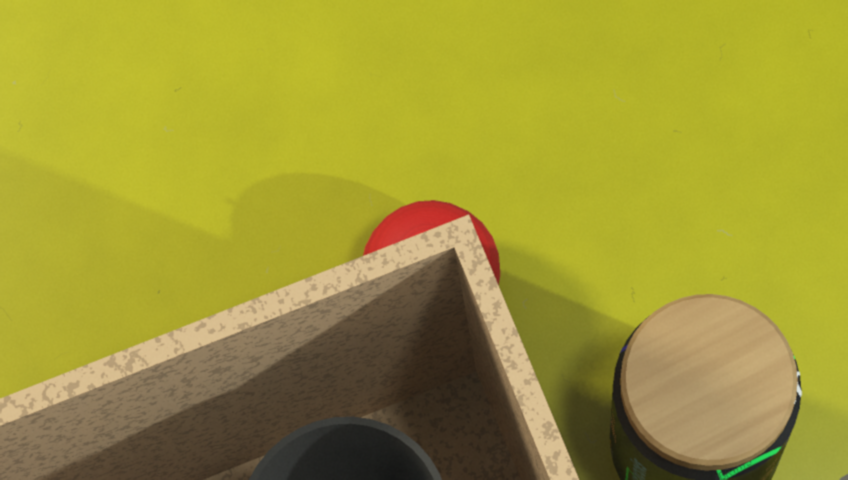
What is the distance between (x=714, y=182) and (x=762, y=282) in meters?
0.06

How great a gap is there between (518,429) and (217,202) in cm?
25.8

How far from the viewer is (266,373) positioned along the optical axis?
40.38 inches

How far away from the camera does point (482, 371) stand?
3.645ft

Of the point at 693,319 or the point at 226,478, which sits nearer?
the point at 693,319

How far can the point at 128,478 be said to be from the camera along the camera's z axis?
43.39 inches

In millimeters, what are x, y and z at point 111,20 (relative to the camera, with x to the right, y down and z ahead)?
(-158, -111, 1231)

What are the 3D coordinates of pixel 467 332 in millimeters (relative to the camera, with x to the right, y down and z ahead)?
(20, 42, 1090)

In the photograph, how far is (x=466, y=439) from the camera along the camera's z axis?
115.7 cm

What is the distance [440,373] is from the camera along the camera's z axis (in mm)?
1142

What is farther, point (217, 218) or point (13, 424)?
point (217, 218)

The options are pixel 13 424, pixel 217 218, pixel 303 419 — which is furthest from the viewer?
pixel 217 218

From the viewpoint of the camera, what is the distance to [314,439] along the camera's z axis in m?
1.00

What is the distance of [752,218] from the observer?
3.876 feet

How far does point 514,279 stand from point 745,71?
0.16 meters

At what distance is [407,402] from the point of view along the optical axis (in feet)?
3.82

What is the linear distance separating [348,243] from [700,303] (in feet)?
0.73
